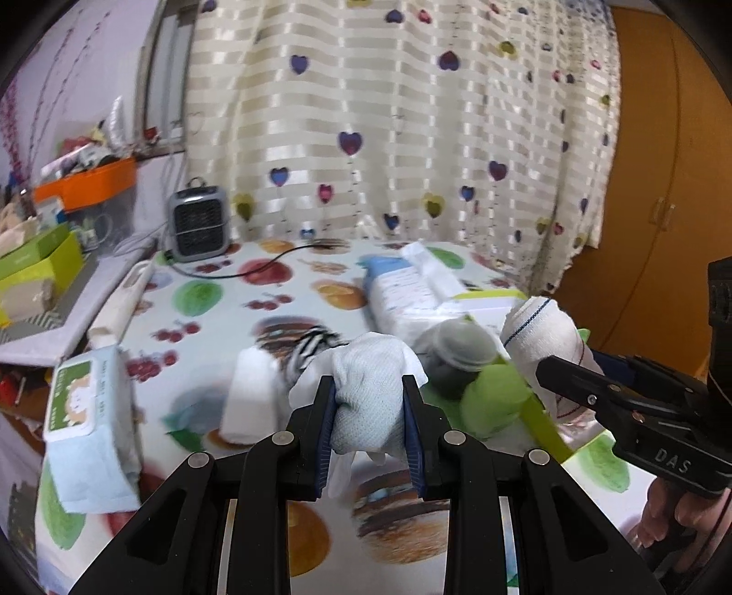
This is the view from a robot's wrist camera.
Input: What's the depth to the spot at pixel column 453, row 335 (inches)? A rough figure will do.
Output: 11 inches
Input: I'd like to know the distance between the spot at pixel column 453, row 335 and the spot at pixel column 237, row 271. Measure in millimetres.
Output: 357 millimetres
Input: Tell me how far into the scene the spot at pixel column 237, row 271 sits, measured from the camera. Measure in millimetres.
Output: 438 millimetres
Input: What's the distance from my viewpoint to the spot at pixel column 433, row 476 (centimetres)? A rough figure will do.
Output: 7 centimetres
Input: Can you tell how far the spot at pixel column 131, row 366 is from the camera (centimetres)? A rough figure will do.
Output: 24 centimetres
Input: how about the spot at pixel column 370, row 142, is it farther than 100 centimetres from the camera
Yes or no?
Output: no
